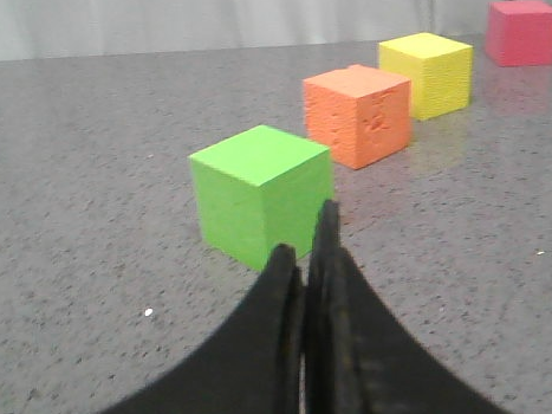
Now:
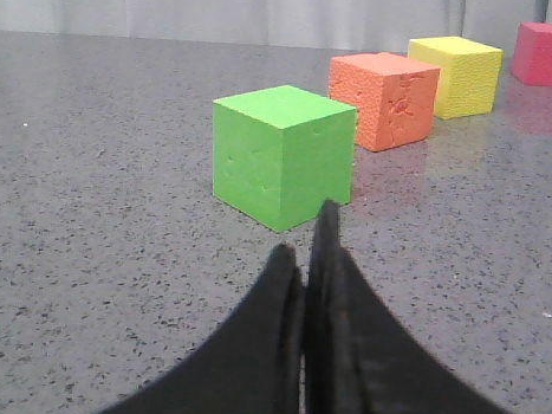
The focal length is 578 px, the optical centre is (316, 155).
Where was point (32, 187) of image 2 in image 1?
[26, 253]
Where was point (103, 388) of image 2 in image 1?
out of view
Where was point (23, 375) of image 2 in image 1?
out of view
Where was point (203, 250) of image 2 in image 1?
[198, 306]
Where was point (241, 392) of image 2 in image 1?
on the gripper
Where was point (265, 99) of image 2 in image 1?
[240, 148]
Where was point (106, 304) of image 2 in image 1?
[111, 378]
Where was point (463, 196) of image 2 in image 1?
[445, 213]
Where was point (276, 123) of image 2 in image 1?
[252, 180]
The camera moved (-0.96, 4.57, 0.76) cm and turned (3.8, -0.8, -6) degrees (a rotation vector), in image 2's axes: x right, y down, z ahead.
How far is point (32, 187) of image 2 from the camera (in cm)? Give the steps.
In image 1: (26, 253)
Lens distortion: small
Corrected for the turn = (26, 253) rotated by (-3.8, 0.8, 6) degrees = (22, 261)
Shift in y = 261 - 187 = 74 px
Pixels from centre = 261 - 155 = 106 px
Depth = (focal length × move down - pixels from centre × move ahead) / shift = (578 × 4.57 - 106 × 0.76) / 74 = (2641.46 - 80.56) / 74 = 2560.9 / 74 = 34.6 cm
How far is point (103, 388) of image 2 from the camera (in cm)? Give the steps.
In image 1: out of view, so can't triangulate
Depth by eye ≈ 21.0 cm
